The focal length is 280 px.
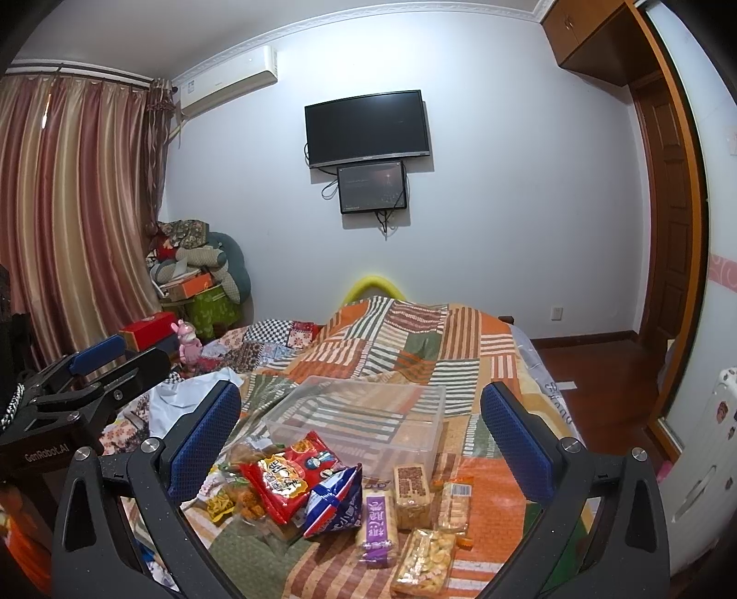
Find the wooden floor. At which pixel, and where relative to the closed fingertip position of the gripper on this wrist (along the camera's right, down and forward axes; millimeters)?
(594, 364), offset (1550, 352, 1252)

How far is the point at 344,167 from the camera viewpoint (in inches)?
59.99

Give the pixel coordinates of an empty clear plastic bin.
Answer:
(364, 415)

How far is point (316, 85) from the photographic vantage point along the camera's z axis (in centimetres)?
144.1

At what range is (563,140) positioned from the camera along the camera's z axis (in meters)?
1.246

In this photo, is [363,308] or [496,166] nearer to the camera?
[363,308]

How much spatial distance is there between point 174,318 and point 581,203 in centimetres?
243.4

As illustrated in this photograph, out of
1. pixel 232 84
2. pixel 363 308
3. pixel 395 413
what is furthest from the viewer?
pixel 232 84

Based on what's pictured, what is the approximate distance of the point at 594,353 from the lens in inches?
58.86

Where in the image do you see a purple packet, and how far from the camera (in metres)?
[380,525], 0.237 metres

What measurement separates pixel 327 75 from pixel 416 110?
65.7cm

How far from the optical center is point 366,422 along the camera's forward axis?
48.3 cm

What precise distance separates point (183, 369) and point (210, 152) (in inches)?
63.48

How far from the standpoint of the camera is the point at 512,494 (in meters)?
0.265

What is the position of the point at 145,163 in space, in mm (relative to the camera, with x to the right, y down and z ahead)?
(-1646, -1089, 1513)

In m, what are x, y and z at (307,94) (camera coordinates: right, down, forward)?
(-0.351, -1.385, 1.471)

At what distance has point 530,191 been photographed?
141.8 cm

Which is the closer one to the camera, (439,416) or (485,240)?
(439,416)

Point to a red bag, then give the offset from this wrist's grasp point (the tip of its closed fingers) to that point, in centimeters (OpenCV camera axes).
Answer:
[288, 479], offset (-8.2, 16.0, 14.2)

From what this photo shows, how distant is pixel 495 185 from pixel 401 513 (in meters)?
1.716

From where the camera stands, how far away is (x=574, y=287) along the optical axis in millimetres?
1539
